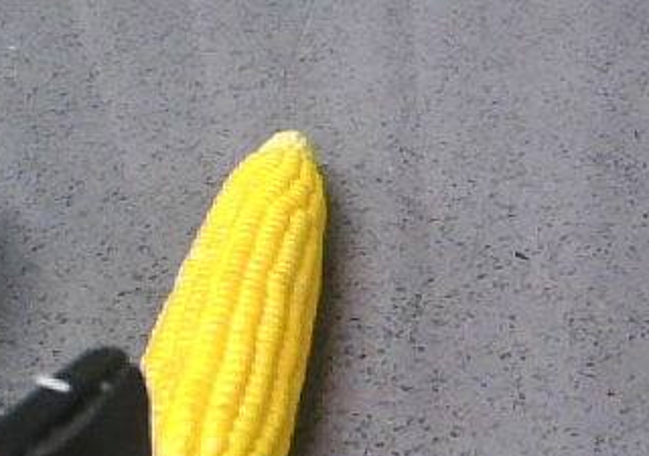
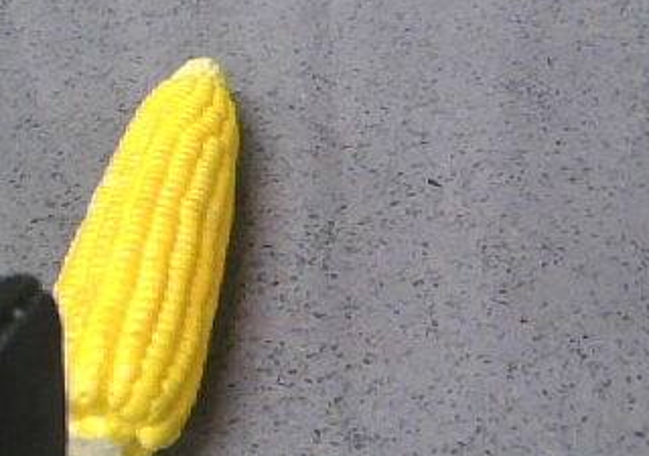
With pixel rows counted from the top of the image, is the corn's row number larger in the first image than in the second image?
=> yes
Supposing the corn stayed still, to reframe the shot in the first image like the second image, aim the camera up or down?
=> down
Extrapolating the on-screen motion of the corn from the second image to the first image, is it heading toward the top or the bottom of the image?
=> the bottom
